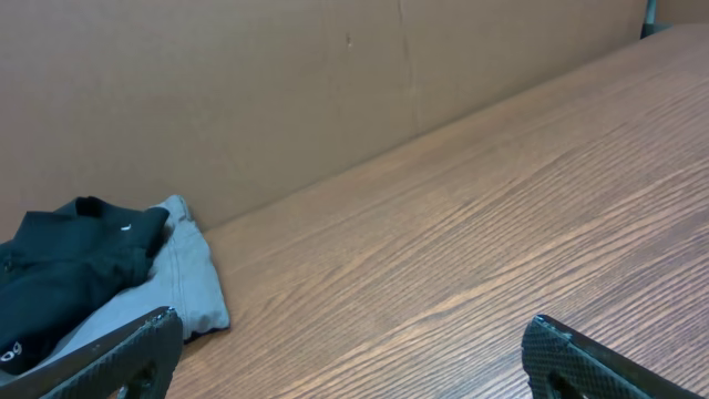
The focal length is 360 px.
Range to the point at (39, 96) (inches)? 17.6 in
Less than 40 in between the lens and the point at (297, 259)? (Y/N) Y
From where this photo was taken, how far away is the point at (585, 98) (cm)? 62.0 cm
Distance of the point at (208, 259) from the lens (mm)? 431 mm
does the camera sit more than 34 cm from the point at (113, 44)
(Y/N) Y
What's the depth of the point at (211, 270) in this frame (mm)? 412 mm
